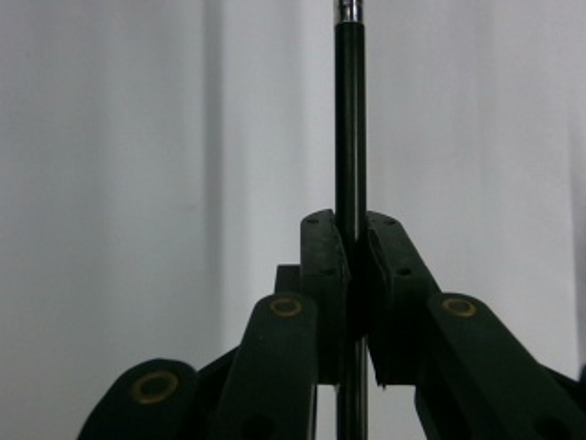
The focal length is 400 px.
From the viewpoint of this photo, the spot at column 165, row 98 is 165mm away.
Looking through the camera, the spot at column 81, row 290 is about 152mm away.
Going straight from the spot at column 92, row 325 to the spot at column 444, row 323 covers 137mm.
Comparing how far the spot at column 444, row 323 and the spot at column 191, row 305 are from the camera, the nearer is the spot at column 444, row 323.
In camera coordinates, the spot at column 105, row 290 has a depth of 155mm.
